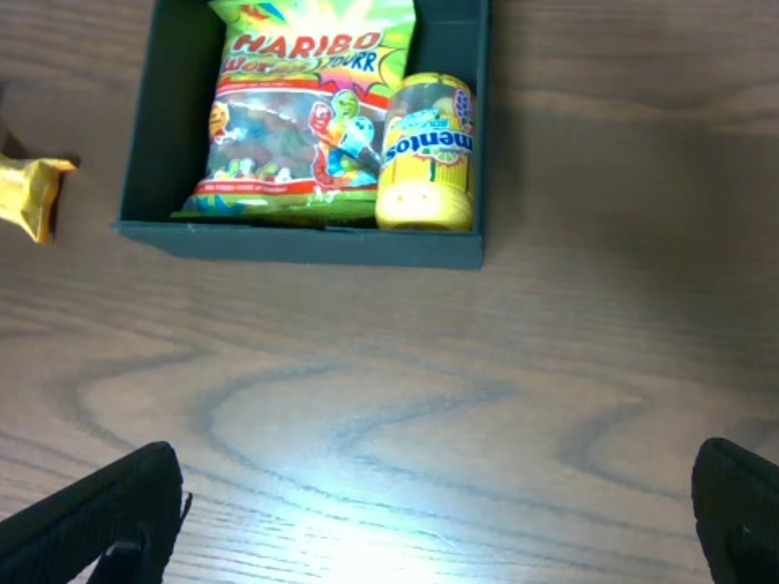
gripper too close to the container @ x=406, y=249. which way should it move sideways, left or right?
Answer:
right
Horizontally in the image, which side of the yellow packet is the gripper on?
Answer:
right
